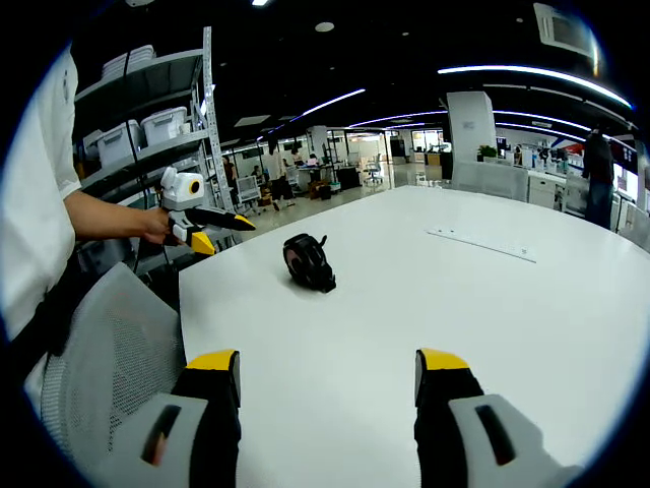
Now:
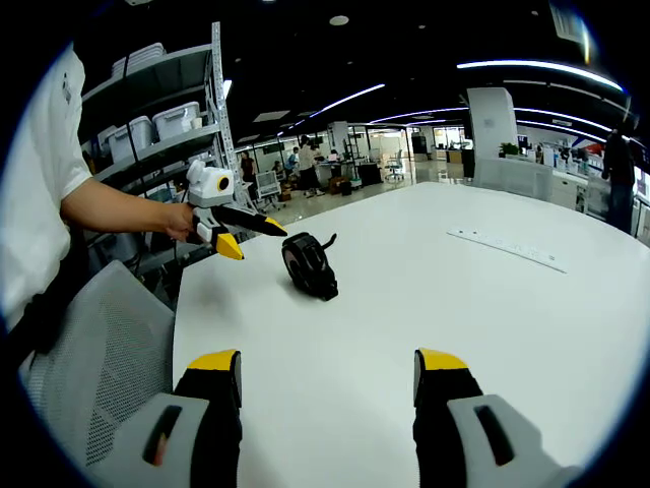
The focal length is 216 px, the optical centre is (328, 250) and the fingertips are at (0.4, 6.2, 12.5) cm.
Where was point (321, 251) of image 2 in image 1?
[320, 249]
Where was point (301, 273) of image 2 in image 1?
[302, 270]
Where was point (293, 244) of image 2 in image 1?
[295, 244]
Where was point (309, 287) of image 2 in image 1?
[310, 281]
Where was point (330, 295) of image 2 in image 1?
[329, 289]
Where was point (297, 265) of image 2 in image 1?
[299, 263]
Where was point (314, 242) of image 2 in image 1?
[314, 241]
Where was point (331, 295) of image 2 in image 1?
[330, 289]
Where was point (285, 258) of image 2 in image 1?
[287, 257]
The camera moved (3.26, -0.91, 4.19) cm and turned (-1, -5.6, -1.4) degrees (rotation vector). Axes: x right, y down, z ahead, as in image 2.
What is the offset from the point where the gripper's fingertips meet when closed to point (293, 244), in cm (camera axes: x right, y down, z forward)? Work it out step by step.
Same point in image 1: (295, 244)
Lens distortion: small
Without the rotation = (295, 244) rotated by (1, 5.6, 1.4) degrees = (317, 240)
Parallax in x = 317 - 293 = 24 px
Pixels from centre = 317 - 328 = -11 px
Depth = (focal length * move right - pixels from centre * move ahead) / parallax = (216 * 3.26 - (-11) * 4.19) / 24 = (704.16 - (-46.09)) / 24 = 750.25 / 24 = 31.3 cm
Right of the camera = (x - centre x) * depth / focal length = (293 - 328) * 31.3 / 216 = -5.1 cm
Down from the camera = (y - centre y) * depth / focal length = (244 - 250) * 31.3 / 216 = -0.9 cm
Offset = (right, down, depth) - fingertips = (-5.1, -0.9, 31.3) - (0.4, 6.2, 12.5) = (-5.5, -7.1, 18.8) cm
Between the fingers? no
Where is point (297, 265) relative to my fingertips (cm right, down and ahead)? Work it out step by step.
Same point in image 1: (299, 263)
Lens distortion: small
Without the rotation = (299, 263) rotated by (1, 5.6, 1.4) degrees = (320, 259)
Parallax in x = 320 - 297 = 23 px
Pixels from centre = 320 - 328 = -8 px
Depth = (focal length * move right - pixels from centre * move ahead) / parallax = (216 * 3.26 - (-8) * 4.19) / 23 = (704.16 - (-33.52)) / 23 = 737.68 / 23 = 32.1 cm
Right of the camera: about -4.8 cm
Down from the camera: about 2.2 cm
Offset = (right, down, depth) - fingertips = (-4.8, 2.2, 32.1) - (0.4, 6.2, 12.5) = (-5.2, -4.0, 19.6) cm
Between the fingers? no
